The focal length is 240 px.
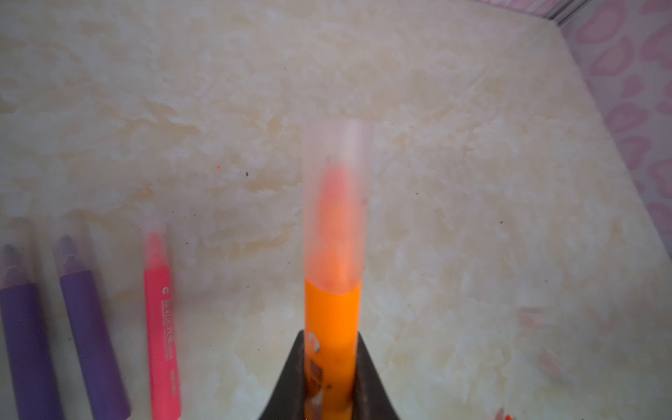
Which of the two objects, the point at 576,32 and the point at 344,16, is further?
the point at 576,32

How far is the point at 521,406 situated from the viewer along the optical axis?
23.8 centimetres

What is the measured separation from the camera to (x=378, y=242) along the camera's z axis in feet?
0.78

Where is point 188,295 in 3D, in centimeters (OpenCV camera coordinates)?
(-10.5, 6.1, 17.8)

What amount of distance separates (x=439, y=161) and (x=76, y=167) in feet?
1.15

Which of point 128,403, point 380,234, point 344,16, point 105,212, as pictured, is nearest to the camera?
point 128,403

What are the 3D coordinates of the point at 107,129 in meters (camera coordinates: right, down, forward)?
(-0.179, -0.061, 0.191)

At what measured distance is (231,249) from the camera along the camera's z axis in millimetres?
195

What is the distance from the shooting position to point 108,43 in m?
0.21

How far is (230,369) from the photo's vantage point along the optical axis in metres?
0.17

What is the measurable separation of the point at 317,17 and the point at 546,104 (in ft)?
1.34

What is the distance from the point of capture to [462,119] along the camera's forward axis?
0.33 m

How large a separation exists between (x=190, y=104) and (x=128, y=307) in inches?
6.47

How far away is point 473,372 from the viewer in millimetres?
232

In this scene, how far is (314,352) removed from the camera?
63 millimetres

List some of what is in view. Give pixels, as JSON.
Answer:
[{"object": "clear pen cap", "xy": [336, 163]}, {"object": "orange pen", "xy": [332, 312]}]

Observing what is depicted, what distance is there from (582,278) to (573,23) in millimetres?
552

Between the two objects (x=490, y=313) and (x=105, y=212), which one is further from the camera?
(x=490, y=313)
